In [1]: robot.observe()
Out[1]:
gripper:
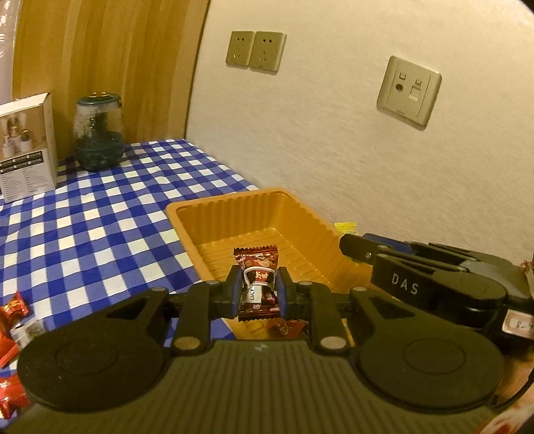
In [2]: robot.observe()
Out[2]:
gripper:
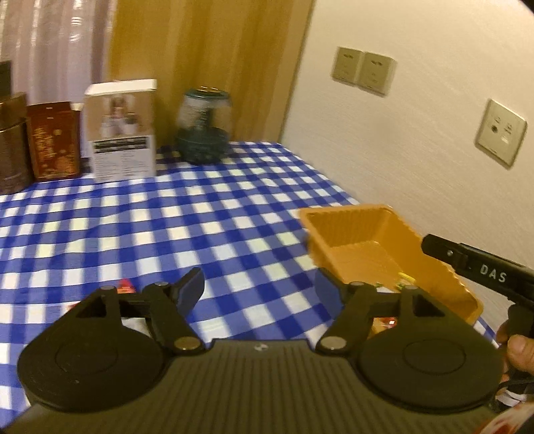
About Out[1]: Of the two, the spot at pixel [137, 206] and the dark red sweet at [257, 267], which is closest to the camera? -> the dark red sweet at [257, 267]
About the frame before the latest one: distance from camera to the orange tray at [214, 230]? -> 0.373 m
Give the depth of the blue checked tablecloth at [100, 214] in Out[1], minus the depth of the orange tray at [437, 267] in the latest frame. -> 0.050 m
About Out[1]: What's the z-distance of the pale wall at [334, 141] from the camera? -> 0.401 m
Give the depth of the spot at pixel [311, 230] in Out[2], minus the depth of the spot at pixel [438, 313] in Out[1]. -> 0.233 m
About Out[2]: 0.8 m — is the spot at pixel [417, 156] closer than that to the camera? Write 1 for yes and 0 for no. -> 1
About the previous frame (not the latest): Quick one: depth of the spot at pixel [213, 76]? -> 0.579 m
